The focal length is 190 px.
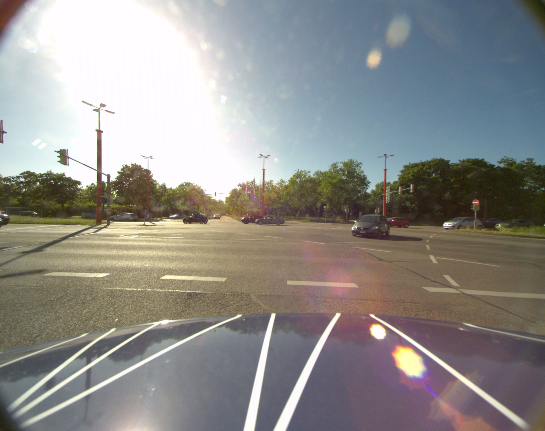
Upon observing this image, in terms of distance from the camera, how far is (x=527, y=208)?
129 feet

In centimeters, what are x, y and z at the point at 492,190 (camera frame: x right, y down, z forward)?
(3917, -478, 3431)

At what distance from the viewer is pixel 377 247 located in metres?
10.5

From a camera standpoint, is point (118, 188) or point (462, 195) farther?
point (118, 188)

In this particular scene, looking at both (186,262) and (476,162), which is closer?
(186,262)

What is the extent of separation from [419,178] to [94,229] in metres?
48.9

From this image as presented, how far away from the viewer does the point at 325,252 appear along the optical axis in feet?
29.4

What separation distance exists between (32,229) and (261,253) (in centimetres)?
2047

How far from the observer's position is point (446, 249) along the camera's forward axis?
10.2 m

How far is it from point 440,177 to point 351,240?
121 ft

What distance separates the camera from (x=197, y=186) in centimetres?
7476

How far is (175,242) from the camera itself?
1061 centimetres

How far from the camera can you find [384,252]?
9.14 m

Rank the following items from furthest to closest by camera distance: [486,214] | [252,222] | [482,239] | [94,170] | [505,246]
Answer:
[486,214] > [252,222] > [94,170] > [482,239] > [505,246]

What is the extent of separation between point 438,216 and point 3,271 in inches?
2180

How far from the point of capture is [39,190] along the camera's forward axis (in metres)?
44.5

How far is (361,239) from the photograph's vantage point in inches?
519

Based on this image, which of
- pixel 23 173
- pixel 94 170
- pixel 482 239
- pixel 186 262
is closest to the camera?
pixel 186 262

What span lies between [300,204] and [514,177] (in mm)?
40611

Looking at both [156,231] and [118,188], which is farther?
[118,188]

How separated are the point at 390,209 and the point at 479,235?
2953cm

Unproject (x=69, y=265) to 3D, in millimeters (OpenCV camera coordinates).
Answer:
(-6474, 1515, 6075)

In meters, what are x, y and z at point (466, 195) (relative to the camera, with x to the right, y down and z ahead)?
(36.49, -4.24, 36.13)
